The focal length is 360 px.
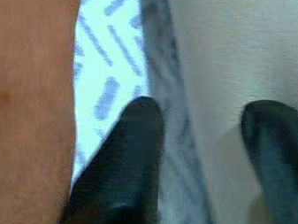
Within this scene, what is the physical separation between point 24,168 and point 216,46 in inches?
2.85

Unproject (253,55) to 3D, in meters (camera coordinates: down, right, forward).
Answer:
(-0.017, 0.032, 0.107)

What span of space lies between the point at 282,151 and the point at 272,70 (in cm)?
3.4

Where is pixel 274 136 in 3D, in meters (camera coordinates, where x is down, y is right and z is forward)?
(0.006, 0.029, 0.082)

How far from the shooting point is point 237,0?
0.116 m

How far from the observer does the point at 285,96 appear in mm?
97

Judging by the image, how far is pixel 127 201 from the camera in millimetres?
67

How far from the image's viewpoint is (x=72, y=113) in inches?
4.49

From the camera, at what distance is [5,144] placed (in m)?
0.093

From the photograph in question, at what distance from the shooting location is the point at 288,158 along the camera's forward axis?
72 mm

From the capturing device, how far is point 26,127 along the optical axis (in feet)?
0.319

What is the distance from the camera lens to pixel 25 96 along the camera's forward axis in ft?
0.349

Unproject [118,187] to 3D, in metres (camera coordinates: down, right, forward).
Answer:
(0.014, -0.005, 0.069)

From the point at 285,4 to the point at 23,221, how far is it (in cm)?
8.9

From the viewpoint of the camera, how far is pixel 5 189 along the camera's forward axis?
0.084 meters
